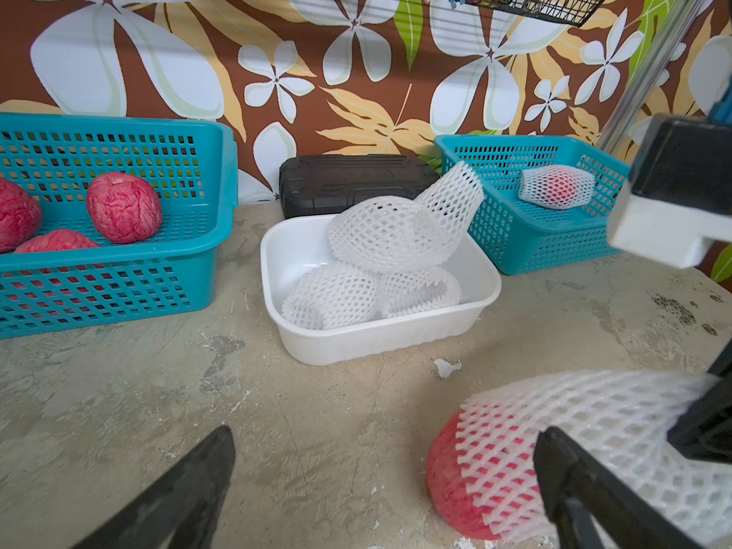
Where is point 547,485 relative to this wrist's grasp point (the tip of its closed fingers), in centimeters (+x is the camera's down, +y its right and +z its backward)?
(0.8, 4.6, 0.8)

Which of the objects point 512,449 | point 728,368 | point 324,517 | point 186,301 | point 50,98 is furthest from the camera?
point 50,98

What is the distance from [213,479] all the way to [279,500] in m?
0.175

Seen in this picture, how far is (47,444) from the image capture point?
0.242m

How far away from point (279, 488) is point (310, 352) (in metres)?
0.095

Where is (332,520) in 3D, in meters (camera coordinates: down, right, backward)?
(0.164, -0.023, -0.222)

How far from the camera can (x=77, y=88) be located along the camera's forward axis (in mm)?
384

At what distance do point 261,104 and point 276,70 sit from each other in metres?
0.048

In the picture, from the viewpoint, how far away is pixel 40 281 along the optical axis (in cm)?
24.9

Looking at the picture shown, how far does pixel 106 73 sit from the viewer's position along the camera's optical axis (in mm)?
383

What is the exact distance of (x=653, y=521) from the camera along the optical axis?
5.8 cm

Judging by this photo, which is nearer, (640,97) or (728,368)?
(728,368)

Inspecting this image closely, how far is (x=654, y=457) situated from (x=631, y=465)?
11 millimetres

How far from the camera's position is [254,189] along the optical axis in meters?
0.521

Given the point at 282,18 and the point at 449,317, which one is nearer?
the point at 449,317

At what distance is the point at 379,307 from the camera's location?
0.290 meters

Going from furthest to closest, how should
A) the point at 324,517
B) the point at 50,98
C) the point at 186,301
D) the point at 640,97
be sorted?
the point at 640,97
the point at 50,98
the point at 186,301
the point at 324,517

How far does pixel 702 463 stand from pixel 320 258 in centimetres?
35.1

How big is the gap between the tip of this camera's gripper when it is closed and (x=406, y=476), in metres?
0.183

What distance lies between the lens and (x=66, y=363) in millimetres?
287

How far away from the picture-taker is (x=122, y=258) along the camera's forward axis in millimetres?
237

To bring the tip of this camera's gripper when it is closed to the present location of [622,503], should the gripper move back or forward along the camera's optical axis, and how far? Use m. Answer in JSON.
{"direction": "back", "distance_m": 0.034}

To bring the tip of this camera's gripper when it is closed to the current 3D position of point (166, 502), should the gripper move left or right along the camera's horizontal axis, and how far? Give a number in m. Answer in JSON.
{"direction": "left", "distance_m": 0.050}

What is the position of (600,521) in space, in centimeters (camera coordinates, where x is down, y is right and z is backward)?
(5.2, 5.3, -6.6)

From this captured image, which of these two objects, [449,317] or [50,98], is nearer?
[449,317]

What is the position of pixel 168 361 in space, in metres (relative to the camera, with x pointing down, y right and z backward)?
(0.075, -0.179, -0.296)

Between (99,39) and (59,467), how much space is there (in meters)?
0.403
